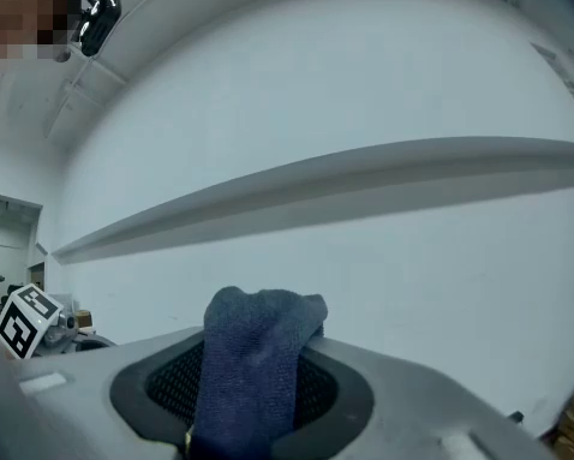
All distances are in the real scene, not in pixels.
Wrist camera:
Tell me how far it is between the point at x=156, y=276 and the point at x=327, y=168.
89.7 cm
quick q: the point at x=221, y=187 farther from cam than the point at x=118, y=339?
No
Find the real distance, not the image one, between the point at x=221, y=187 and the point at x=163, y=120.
59.4 cm
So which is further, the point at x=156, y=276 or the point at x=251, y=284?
The point at x=156, y=276
